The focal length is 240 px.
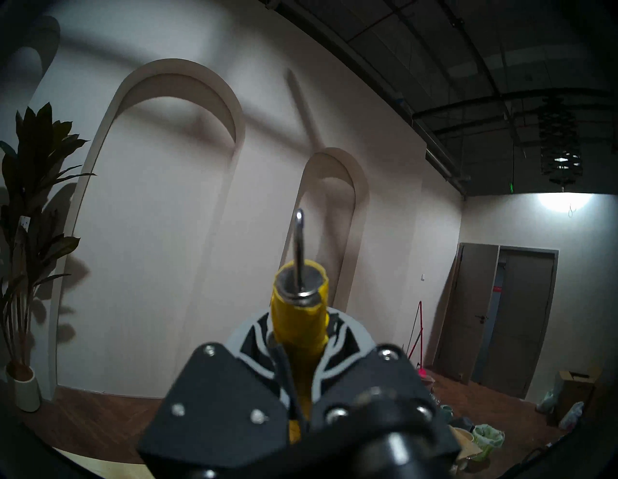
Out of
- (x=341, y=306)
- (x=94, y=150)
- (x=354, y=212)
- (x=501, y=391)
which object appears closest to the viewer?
(x=94, y=150)

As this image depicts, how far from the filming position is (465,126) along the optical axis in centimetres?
330.1

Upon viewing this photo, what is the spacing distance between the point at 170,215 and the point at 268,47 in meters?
1.399

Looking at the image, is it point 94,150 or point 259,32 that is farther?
point 259,32

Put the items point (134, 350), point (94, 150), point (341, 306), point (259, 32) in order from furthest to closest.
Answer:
point (341, 306)
point (259, 32)
point (134, 350)
point (94, 150)

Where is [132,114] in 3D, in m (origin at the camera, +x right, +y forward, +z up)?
(-1.061, 1.274, 0.767)

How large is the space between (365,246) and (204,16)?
220.6 centimetres

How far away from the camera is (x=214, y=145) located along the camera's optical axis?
158.2 cm

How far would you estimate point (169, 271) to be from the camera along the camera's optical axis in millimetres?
1459

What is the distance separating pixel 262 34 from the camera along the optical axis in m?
1.529

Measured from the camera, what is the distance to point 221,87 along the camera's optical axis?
147.1 centimetres

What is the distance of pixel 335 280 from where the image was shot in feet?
7.475

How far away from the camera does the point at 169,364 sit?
145.6 cm

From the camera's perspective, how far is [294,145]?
5.686 feet

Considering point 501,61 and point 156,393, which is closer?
point 156,393

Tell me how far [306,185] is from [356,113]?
0.839 metres

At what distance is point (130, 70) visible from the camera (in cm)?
108.5

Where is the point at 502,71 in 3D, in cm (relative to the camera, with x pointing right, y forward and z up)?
(317.4, 288.2, 265.0)

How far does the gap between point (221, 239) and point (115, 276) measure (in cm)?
68.4

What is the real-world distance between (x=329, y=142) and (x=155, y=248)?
1.533 m

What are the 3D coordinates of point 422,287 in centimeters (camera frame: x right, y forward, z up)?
(172.6, 329.4, -72.7)

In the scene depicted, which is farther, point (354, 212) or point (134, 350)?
point (354, 212)

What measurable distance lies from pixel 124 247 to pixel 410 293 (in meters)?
3.173
